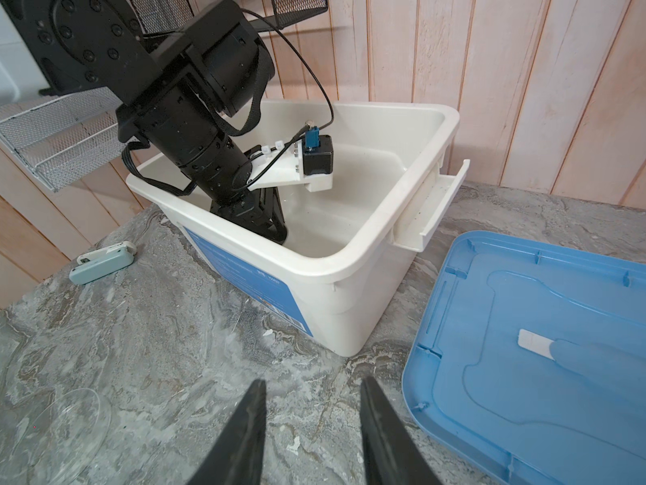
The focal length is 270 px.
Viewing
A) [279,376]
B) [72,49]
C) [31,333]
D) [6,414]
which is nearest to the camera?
[72,49]

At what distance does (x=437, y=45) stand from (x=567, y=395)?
40.6 cm

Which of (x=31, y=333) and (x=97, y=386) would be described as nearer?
(x=97, y=386)

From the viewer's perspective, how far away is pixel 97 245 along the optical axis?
1.811 ft

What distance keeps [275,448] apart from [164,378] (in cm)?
16.4

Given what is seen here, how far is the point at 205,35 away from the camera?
0.688 feet

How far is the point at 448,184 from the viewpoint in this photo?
239mm

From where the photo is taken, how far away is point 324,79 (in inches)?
19.75

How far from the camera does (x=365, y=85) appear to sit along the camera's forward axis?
0.468 m

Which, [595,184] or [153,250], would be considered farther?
[153,250]

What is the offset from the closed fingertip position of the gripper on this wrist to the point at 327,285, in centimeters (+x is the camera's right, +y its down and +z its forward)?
(0.7, -2.2, 8.7)

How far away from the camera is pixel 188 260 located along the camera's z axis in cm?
46.4

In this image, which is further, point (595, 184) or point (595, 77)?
point (595, 184)

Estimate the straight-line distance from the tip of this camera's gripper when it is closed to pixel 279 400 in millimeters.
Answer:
220

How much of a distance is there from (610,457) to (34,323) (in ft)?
2.370

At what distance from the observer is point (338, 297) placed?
0.200 metres

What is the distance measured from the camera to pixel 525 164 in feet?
1.329

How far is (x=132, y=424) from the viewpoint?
0.293 metres

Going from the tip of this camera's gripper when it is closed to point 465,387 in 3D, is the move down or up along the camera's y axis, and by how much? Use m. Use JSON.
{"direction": "down", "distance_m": 0.076}

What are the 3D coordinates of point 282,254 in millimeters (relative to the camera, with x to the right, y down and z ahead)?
(-27, 7, 178)

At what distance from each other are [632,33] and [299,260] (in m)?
0.408

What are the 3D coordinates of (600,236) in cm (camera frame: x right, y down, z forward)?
(33.9, -0.7, 34.6)

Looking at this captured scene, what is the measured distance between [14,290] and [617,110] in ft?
3.373

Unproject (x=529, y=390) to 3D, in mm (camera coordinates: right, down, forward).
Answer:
(181, 121, 248)

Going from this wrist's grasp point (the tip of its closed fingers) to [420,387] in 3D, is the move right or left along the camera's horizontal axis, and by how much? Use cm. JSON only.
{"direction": "right", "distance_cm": 9.7}

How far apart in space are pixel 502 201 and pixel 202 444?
48.4 centimetres

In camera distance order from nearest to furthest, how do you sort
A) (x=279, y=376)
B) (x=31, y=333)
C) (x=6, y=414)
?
1. (x=279, y=376)
2. (x=6, y=414)
3. (x=31, y=333)
